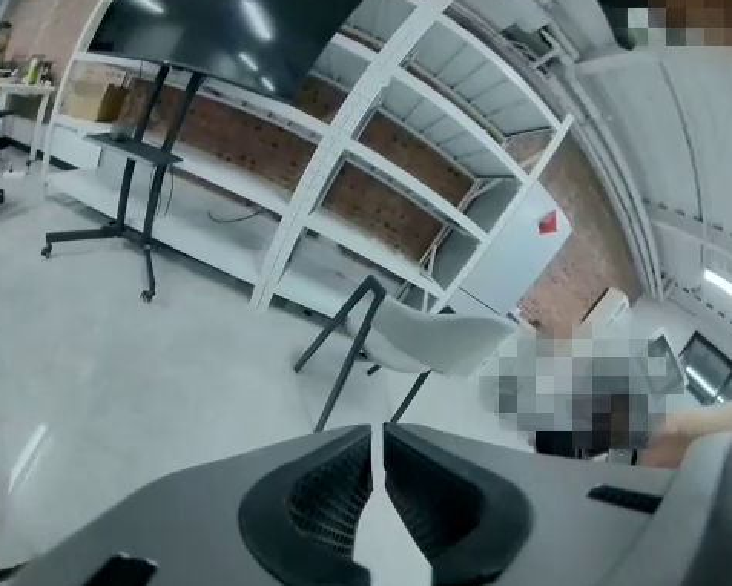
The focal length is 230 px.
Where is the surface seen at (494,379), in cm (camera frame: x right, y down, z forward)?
(124.3, 82.2, 193.3)

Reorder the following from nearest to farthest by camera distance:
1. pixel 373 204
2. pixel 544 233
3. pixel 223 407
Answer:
pixel 223 407
pixel 544 233
pixel 373 204

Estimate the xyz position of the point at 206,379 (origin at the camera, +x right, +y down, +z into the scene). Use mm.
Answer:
(-612, 317, 747)

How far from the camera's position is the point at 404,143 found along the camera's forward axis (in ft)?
4.911

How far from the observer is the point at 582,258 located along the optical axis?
204.8 cm

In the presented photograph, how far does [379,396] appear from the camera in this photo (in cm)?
117.6

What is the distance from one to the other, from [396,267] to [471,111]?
4.442 ft

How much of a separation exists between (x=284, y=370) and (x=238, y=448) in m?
0.425

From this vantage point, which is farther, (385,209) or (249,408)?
(385,209)

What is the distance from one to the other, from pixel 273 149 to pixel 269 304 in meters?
1.100

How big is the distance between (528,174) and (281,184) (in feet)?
5.281

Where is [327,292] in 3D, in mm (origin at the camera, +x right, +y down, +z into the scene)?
(-254, -7, 1516)

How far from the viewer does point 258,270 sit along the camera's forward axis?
1.279m

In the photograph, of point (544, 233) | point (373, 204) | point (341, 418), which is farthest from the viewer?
point (373, 204)

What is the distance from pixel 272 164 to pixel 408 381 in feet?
5.869

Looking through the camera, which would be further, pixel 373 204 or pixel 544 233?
pixel 373 204

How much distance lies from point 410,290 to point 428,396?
36.33 inches

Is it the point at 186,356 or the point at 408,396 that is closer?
the point at 186,356

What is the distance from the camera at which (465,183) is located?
1.647 meters

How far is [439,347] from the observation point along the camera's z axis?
2.057 feet

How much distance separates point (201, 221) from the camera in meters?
1.394

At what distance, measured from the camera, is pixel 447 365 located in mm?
666

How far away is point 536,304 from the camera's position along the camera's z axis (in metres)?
2.263
